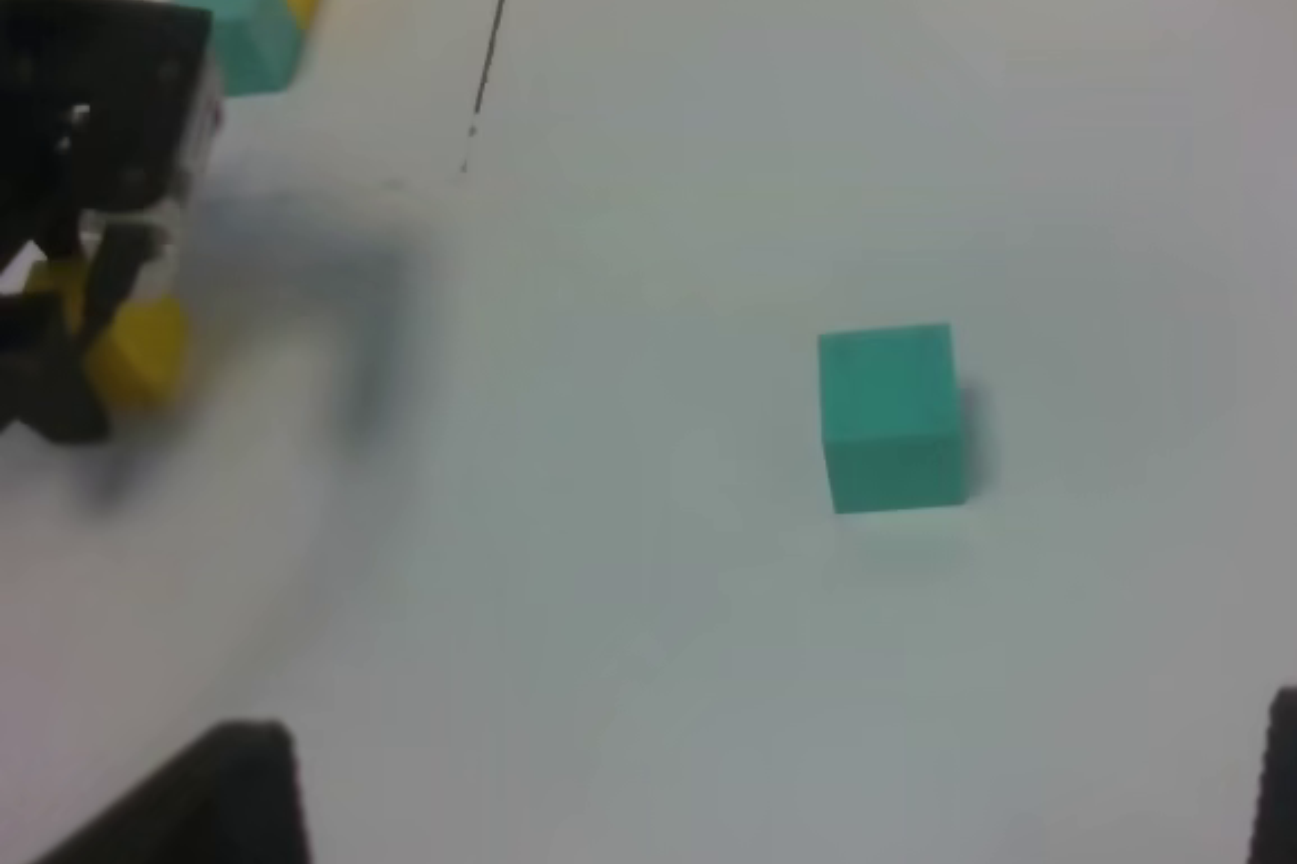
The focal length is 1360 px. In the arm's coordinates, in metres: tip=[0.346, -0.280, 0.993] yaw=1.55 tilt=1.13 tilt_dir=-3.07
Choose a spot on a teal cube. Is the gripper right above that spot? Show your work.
Teal cube: at (894, 445)
Spot straight below the gripper: below the picture
Offset right in the picture ≈ 0.019 m
Offset up in the picture ≈ 0.195 m
Picture right, in the arm's axes = (cos(yaw), sin(yaw)) = (cos(1.55), sin(1.55)) = (0.021, 1.000)
Picture up, in the arm's axes = (-sin(yaw), cos(yaw)) = (-1.000, 0.021)
Move = offset right * picture right + offset up * picture up = 0.019 * (0.021, 1.000) + 0.195 * (-1.000, 0.021) = (-0.195, 0.023) m
New position = tip + move = (0.346, -0.280) + (-0.195, 0.023) = (0.151, -0.257) m
Length of the move = sqrt((-0.195)^2 + 0.023^2) = 0.196 m
Lined up (within 0.02 m)? 0.196 >= 0.02, so no
